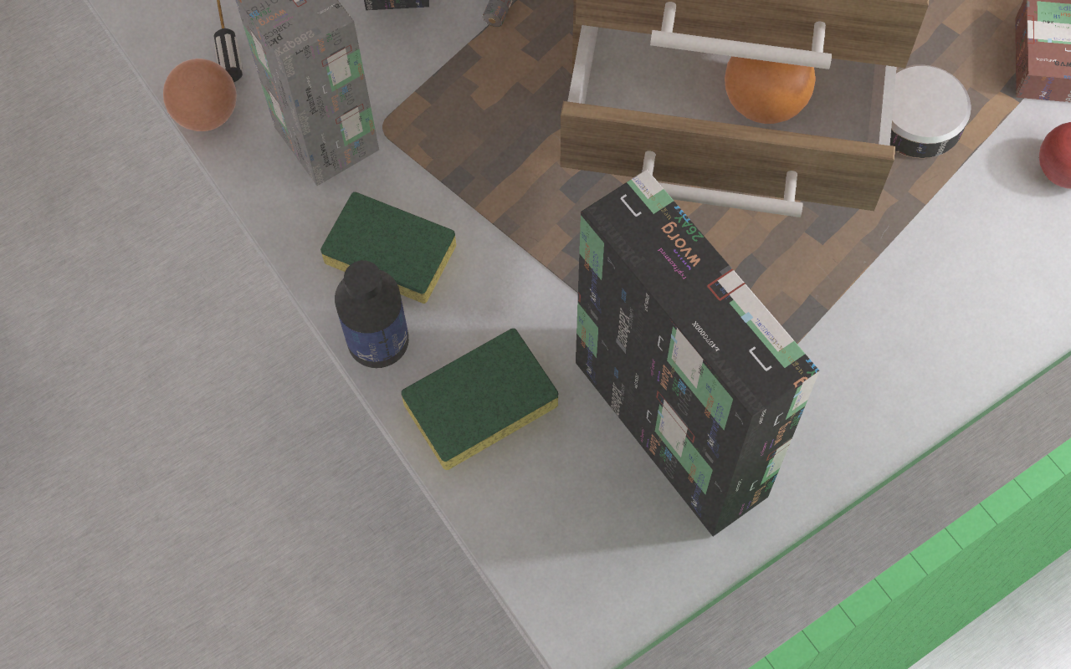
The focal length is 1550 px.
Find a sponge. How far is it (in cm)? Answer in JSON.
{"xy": [390, 244], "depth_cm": 138.4}
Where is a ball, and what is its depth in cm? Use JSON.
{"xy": [199, 94], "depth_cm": 141.0}
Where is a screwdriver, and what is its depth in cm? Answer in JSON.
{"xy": [228, 49], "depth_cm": 147.7}
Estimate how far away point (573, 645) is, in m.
1.263
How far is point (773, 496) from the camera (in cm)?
131.3
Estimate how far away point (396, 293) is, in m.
1.291
